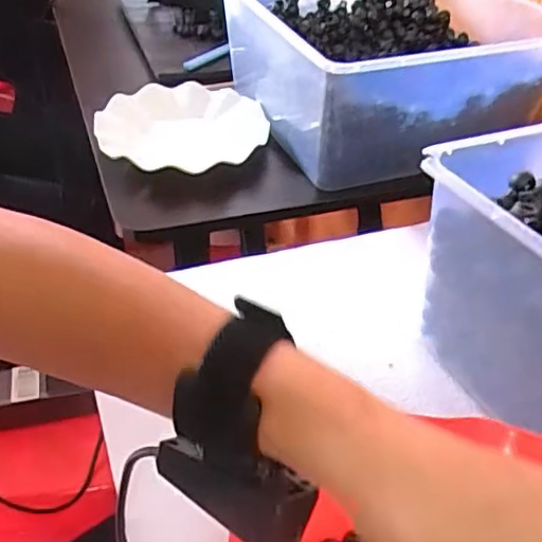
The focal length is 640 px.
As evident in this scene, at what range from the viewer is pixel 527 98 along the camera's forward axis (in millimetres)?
658

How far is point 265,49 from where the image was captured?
0.681 m

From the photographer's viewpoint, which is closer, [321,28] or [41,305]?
[41,305]

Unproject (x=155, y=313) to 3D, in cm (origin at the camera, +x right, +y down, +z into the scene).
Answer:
(-4.7, 1.7, 25.8)

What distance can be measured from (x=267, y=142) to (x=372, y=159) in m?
0.115

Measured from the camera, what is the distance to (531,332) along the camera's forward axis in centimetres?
37.8

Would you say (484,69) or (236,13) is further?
(236,13)

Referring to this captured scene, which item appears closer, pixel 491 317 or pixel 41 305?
pixel 41 305

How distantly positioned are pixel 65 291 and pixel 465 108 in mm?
499

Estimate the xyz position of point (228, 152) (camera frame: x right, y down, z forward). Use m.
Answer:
(-0.044, -0.121, 0.647)

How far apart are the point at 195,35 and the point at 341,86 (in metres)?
0.396

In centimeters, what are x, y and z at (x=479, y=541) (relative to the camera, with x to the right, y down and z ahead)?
(7.0, 9.1, 22.2)

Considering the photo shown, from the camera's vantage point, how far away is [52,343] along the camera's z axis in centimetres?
27.3

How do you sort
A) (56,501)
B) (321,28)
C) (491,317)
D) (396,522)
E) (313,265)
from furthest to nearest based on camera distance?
(321,28) → (56,501) → (313,265) → (491,317) → (396,522)

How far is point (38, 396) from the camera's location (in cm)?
70.0

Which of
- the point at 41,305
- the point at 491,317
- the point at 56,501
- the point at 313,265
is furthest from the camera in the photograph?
the point at 56,501

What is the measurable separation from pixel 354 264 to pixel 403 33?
0.359 m

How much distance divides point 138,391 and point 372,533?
114mm

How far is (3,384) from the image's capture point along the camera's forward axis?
0.694 meters

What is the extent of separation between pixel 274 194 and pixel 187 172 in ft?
0.301

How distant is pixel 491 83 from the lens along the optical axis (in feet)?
2.051

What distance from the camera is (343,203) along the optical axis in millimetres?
644

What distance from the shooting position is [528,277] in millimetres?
368
